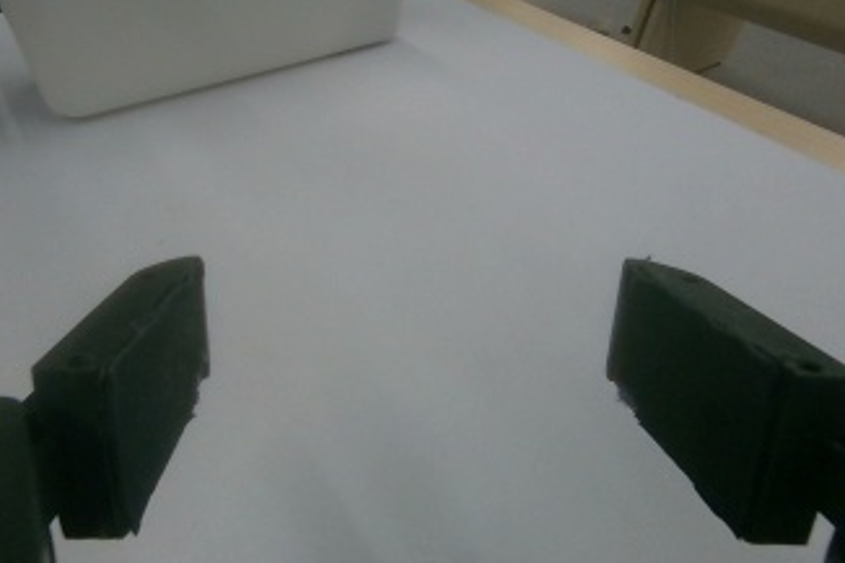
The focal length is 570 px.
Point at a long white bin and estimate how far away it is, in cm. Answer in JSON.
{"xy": [146, 19], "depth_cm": 32.9}
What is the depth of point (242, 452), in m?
0.197
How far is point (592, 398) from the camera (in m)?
0.217
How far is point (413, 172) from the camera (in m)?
0.321
